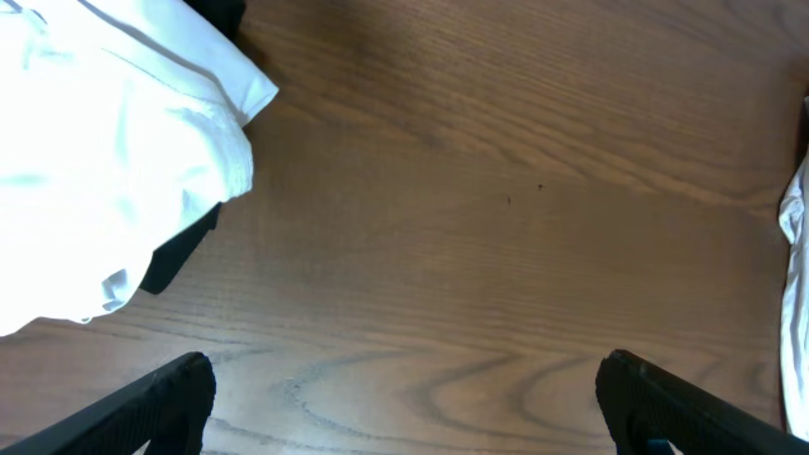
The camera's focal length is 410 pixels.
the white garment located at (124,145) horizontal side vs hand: Left.
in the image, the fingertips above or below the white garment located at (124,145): Below.
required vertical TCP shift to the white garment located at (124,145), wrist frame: Up 1.7 cm.
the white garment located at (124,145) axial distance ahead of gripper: 13.9 cm.
